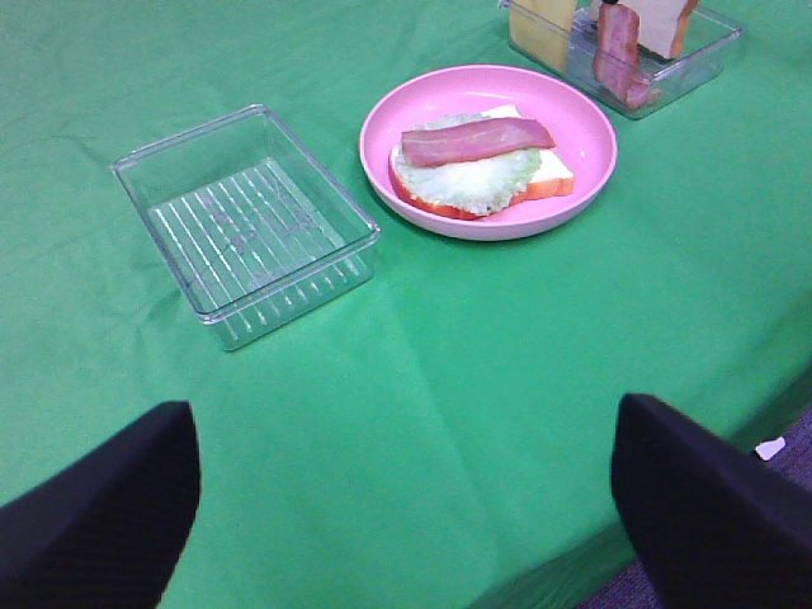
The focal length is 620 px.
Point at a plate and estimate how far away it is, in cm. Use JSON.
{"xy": [458, 89], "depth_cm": 58.6}
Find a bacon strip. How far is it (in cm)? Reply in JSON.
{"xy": [486, 138], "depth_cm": 51.8}
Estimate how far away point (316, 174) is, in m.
0.485
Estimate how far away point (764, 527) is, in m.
0.076
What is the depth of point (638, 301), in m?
0.445
